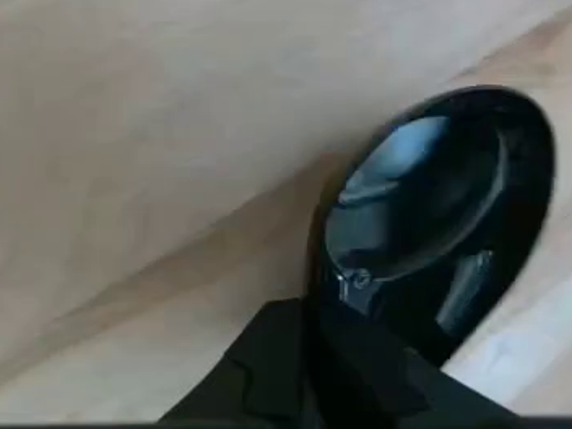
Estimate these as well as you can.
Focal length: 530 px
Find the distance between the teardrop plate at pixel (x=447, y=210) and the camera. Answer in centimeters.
Its depth is about 11.7 cm.
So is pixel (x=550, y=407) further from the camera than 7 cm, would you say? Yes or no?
Yes
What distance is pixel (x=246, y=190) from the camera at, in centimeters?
Close to 10.0 cm.
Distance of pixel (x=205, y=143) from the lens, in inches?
That's 3.7 in.
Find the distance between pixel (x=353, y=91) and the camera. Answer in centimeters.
10.4 cm, roughly.
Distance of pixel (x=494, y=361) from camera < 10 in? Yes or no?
Yes
